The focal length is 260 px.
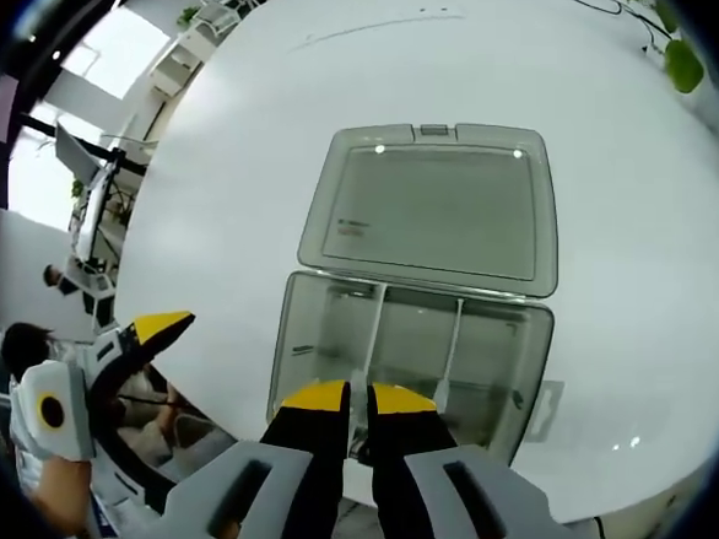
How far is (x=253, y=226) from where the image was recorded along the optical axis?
25.0 centimetres

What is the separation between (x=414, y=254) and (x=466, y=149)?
0.281 feet

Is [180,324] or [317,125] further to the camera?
[317,125]

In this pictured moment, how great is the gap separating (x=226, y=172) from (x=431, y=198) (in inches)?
10.63

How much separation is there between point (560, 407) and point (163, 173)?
2.237 ft

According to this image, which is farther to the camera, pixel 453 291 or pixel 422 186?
pixel 422 186

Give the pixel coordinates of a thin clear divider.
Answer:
(357,380)

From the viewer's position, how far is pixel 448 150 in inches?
6.35

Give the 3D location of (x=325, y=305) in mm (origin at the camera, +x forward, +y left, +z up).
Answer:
(200, 26, -28)

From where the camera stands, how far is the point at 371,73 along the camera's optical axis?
232mm

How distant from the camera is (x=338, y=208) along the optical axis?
18.2cm

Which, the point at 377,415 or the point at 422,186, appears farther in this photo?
the point at 422,186

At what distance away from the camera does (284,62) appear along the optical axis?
0.310 meters

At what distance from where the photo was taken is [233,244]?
0.258 meters

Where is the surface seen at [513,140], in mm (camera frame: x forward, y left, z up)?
(139, -105, 88)

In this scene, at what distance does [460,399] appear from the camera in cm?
15.0

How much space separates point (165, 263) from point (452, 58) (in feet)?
1.560

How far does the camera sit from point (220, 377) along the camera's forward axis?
0.780ft
